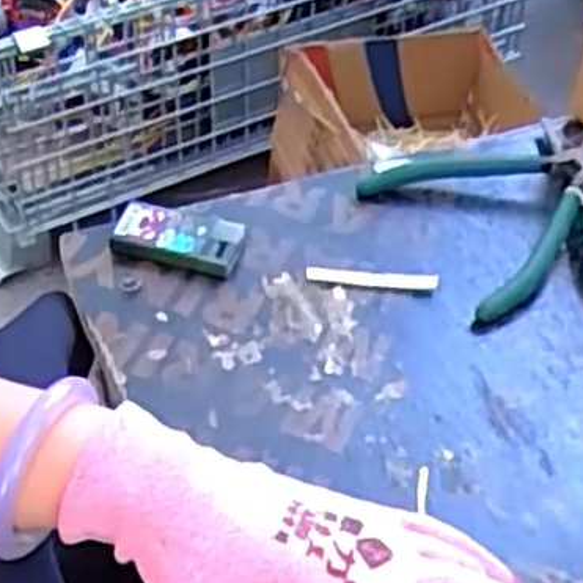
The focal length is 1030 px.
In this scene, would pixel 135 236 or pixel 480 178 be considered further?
pixel 480 178

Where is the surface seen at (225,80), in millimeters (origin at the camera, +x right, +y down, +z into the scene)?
(-84, -266, 1290)

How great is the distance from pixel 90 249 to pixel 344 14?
0.86m

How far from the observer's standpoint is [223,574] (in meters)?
0.34

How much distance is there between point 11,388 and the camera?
381 millimetres

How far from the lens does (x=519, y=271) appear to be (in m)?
0.55

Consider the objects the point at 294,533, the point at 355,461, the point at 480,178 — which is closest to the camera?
the point at 294,533

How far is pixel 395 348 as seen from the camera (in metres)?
0.52

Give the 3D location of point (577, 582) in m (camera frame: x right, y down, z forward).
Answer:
(0.114, 0.117, 0.438)

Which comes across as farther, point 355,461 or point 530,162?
point 530,162

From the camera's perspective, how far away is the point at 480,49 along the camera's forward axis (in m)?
1.23

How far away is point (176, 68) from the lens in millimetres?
1250

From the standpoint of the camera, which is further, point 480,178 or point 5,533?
point 480,178

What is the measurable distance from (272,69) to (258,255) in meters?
0.80

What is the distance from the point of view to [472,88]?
1273 mm

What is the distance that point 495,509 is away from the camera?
1.504 ft

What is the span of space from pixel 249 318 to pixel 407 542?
0.18 m

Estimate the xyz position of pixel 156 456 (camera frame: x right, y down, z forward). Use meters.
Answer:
(-0.047, 0.057, 0.357)

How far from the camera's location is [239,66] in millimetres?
1290

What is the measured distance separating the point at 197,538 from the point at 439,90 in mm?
1011

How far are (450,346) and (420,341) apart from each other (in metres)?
0.01

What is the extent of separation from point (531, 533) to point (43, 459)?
0.21m

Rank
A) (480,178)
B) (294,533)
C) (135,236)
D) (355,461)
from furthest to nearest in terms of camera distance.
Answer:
(480,178)
(135,236)
(355,461)
(294,533)
